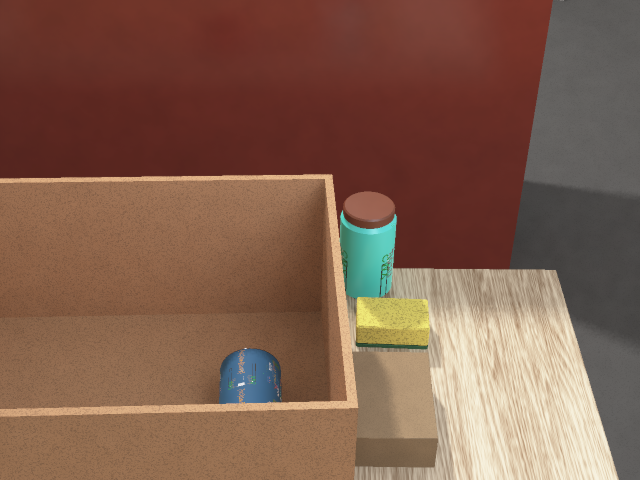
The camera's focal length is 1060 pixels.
From the viewpoint of this photo, the sponge at (392, 323) is 4.5 feet away.
As for the point at (340, 429) and the jar at (367, 244), the farther away is the jar at (367, 244).
From the viewpoint of this photo, the box at (394, 410) is 4.1 feet away.
A straight line from the sponge at (392, 323) to the box at (394, 410) would be 0.6 feet long.
In this image, the depth of the point at (12, 283) is roughly 4.6 feet.
Measured from the camera, the point at (311, 191) is 4.4 feet away.
